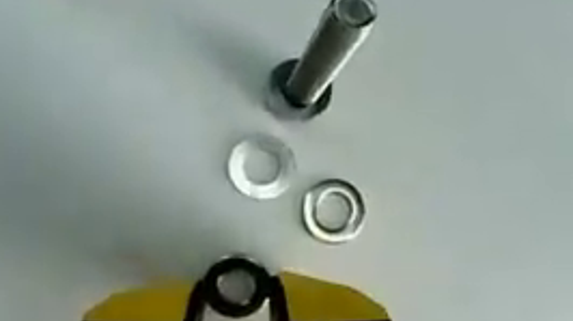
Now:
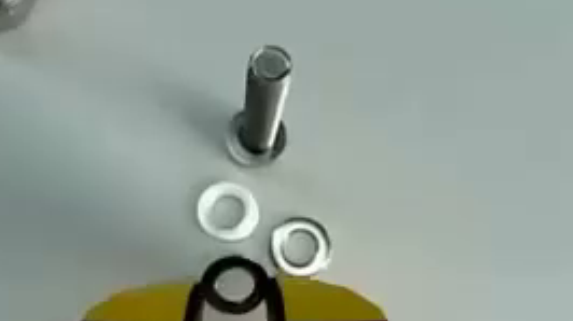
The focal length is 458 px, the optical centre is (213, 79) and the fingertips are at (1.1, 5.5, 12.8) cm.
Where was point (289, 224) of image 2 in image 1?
[323, 187]
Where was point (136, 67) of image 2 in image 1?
[169, 5]
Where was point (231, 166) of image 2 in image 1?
[269, 120]
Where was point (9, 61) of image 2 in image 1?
out of view
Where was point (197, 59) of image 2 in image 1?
[235, 2]
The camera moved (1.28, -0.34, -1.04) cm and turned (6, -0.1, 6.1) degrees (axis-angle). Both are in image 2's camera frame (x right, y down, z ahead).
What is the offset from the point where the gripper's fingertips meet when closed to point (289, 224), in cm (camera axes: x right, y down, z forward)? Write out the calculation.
Match in image 1: (323, 187)
Lens distortion: small
Corrected for the turn = (323, 187) rotated by (-6, 0.1, -6.1) degrees = (341, 226)
Parallax in x = 341 − 289 = 52 px
Pixels from centre = 341 − 213 = 128 px
Depth = (focal length × move right − pixels from centre × move ahead) / parallax = (458 × 1.28 − 128 × (-1.04)) / 52 = (586.24 − (-133.12)) / 52 = 719.36 / 52 = 13.8 cm
Right of the camera ≈ 2.4 cm
Down from the camera ≈ 4.6 cm
Offset = (right, down, depth) − fingertips = (2.4, 4.6, 13.8) − (1.1, 5.5, 12.8) = (1.3, -0.9, 1.0) cm
Between the fingers? maybe
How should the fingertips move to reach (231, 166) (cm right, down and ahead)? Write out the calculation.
Match in image 1: (269, 120)
Lens distortion: small
Corrected for the turn = (269, 120) rotated by (-6, 0.1, -6.1) degrees = (277, 163)
Parallax in x = 277 − 231 = 46 px
Pixels from centre = 277 − 213 = 64 px
Depth = (focal length × move right − pixels from centre × move ahead) / parallax = (458 × 1.28 − 64 × (-1.04)) / 46 = (586.24 − (-66.56)) / 46 = 652.8 / 46 = 14.2 cm
Right of the camera = (x − centre x) × depth / focal length = (231 − 213) × 14.2 / 458 = 0.6 cm
Down from the camera = (y − centre y) × depth / focal length = (166 − 79) × 14.2 / 458 = 2.7 cm
Offset = (right, down, depth) − fingertips = (0.6, 2.7, 14.2) − (1.1, 5.5, 12.8) = (-0.5, -2.8, 1.4) cm
Between the fingers? no
